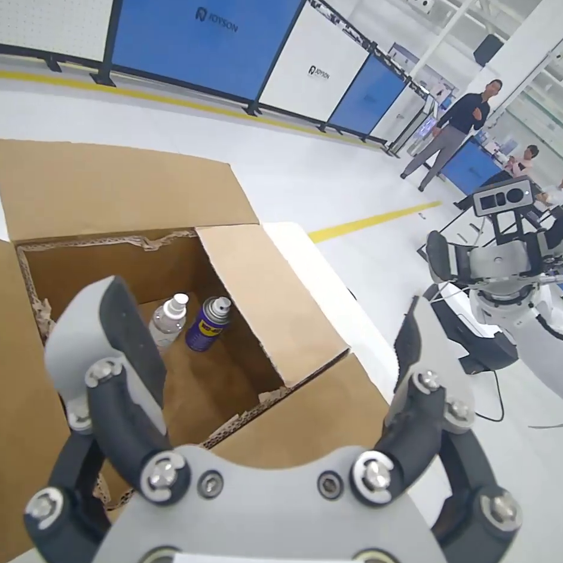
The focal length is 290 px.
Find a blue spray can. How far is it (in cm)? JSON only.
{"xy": [208, 327], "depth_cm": 38.5}
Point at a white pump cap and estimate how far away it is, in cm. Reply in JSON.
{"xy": [179, 300], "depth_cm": 32.2}
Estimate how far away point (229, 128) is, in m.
2.53
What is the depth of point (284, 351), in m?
0.33
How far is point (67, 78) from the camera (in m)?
1.76
